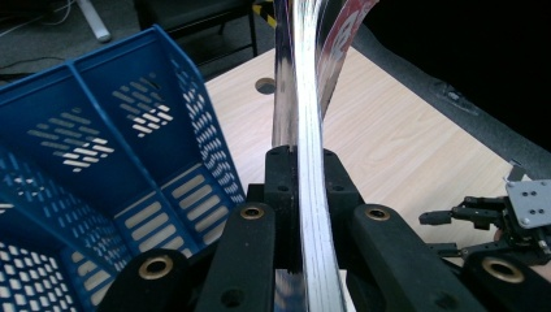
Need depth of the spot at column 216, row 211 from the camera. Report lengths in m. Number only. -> 0.461
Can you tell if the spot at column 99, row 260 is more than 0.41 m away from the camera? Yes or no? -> No.
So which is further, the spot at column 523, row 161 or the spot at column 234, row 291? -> spot at column 523, row 161
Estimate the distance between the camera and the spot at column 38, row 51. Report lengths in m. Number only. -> 1.627
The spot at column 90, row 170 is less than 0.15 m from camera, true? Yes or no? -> No.
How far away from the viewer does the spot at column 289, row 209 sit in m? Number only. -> 0.081
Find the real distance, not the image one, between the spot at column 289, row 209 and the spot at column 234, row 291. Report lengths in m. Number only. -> 0.034
